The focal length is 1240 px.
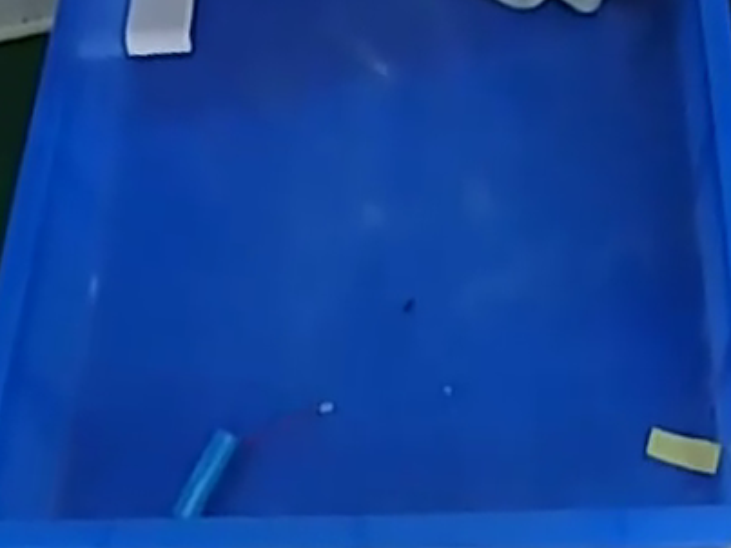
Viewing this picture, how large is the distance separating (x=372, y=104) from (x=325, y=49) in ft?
0.168

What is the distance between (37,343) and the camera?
619 millimetres

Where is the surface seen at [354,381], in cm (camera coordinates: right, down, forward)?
(-0.5, 5.5, 63.3)

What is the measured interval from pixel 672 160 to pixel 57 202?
330mm

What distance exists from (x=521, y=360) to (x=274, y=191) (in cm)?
17.1

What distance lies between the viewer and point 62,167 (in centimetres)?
65.8

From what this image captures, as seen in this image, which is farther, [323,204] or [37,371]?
[323,204]

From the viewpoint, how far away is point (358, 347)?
643 millimetres

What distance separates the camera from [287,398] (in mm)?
628

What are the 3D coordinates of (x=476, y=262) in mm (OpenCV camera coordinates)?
(60, -6, 666)

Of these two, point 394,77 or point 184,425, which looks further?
point 394,77

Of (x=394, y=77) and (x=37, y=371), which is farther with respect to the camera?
(x=394, y=77)

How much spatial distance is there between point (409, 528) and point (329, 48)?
304mm

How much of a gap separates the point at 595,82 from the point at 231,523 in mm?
327

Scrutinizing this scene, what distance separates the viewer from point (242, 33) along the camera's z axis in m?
0.763

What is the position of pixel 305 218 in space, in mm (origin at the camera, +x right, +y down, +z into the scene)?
(-32, -30, 684)

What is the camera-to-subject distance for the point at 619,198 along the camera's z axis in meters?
0.675

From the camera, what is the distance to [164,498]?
23.62 inches

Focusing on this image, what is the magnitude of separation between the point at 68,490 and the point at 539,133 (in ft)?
1.049

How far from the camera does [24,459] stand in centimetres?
59.2

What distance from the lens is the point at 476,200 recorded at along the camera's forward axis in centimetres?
68.6
